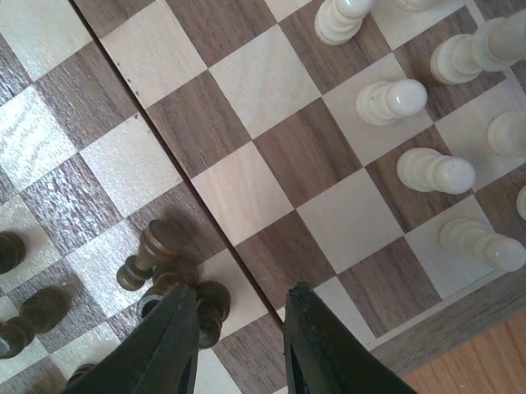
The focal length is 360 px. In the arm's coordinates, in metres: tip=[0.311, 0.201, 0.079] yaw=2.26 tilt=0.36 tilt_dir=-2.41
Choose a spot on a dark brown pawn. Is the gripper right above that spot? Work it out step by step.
Dark brown pawn: at (212, 296)
Going straight down, the gripper lands at: (242, 254)
Error right in the image: about -0.010 m
Error up in the image: about -0.014 m
Image right, in the arm's axes = (cos(yaw), sin(yaw)) = (cos(2.26), sin(2.26)) = (-0.636, 0.772)
Image up, in the arm's axes = (-sin(yaw), cos(yaw)) = (-0.772, -0.636)
Move = error right * image right + error up * image up = -0.010 * (-0.636, 0.772) + (-0.014) * (-0.772, -0.636) = (0.017, 0.001) m
Goal = tip + move = (0.311, 0.201) + (0.017, 0.001) = (0.328, 0.202) m
Length of the move = sqrt(0.017^2 + 0.001^2) = 0.017 m
Lined up (within 0.02 m)? 0.017 < 0.02, so yes
